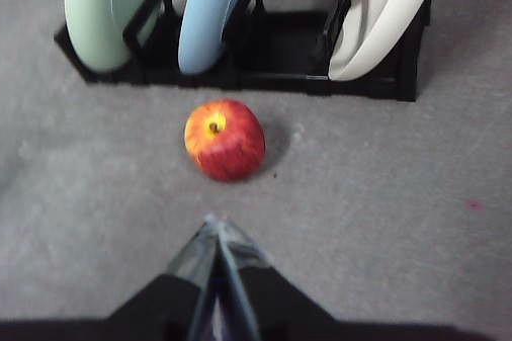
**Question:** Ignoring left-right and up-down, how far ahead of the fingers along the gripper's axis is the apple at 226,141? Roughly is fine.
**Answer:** 25 cm

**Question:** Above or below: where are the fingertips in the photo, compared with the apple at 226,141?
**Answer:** below

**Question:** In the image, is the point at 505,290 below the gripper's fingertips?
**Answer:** yes

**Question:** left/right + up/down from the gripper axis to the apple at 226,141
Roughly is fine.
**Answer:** right 1 cm, down 6 cm

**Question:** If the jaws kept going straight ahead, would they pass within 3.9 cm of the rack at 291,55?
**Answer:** no

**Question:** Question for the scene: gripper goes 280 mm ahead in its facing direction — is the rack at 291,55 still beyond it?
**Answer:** yes

